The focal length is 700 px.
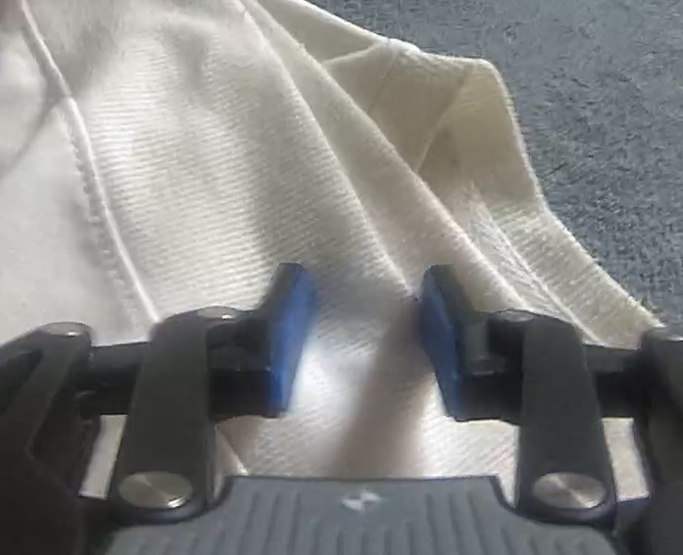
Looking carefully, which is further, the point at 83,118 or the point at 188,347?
the point at 83,118

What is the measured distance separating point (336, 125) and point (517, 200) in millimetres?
46

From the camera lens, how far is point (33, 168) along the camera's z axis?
0.151m

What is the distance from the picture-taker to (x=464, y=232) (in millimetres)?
150

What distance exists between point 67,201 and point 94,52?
4.5 centimetres

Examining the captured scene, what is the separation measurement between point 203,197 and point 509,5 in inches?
4.92

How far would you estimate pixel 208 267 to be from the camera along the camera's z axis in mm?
148

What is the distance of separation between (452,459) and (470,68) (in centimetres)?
9.6

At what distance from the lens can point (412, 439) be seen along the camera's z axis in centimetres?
13.4

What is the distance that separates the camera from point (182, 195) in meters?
0.153

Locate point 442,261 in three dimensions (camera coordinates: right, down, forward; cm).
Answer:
(2.1, -0.3, 14.6)

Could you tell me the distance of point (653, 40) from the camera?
20.5cm

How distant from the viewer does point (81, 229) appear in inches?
5.80

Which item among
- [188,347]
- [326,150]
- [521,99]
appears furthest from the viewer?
[521,99]

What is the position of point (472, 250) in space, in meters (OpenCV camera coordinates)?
(0.027, -0.005, 0.146)

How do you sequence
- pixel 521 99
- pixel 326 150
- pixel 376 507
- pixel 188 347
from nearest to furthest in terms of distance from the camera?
pixel 376 507, pixel 188 347, pixel 326 150, pixel 521 99

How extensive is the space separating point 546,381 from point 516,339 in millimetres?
17

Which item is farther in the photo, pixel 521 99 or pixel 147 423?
pixel 521 99

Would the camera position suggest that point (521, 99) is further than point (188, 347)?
Yes

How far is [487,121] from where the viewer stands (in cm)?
16.8

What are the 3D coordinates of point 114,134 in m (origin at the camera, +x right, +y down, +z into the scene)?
(-0.054, -0.032, 0.157)

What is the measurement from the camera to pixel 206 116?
0.525 ft

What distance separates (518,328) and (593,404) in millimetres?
24
